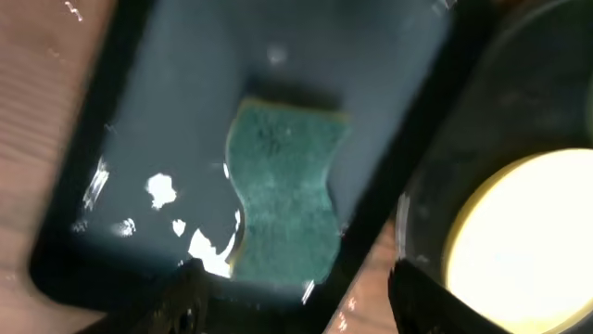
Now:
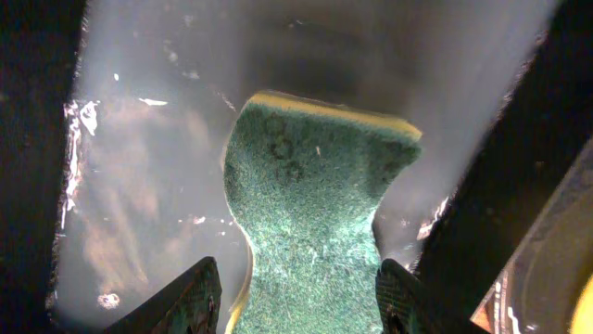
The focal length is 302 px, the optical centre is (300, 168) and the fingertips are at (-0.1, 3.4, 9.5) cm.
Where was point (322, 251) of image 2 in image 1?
[294, 198]
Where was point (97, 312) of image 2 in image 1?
[114, 235]
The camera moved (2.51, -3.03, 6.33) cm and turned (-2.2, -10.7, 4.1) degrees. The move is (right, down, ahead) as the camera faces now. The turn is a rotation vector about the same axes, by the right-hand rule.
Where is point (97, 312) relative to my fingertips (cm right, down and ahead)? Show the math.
In image 1: (114, 235)
Lens distortion: small
Corrected for the turn = (114, 235) rotated by (2.2, 10.7, -4.1) degrees = (190, 228)
Shift in x = 190 − 97 = 93 px
Pixels from centre = 190 − 300 = -110 px
Depth = (focal length × move right − pixels from centre × move ahead) / shift = (302 × 2.51 − (-110) × 6.33) / 93 = (758.02 − (-696.3)) / 93 = 1454.32 / 93 = 15.6 cm
Right of the camera ≈ -10.7 cm
Down from the camera ≈ 7.5 cm
Offset = (right, down, depth) − fingertips = (-10.7, 7.5, 15.6) − (-0.1, 3.4, 9.5) = (-10.6, 4.1, 6.1) cm
Between the fingers? no
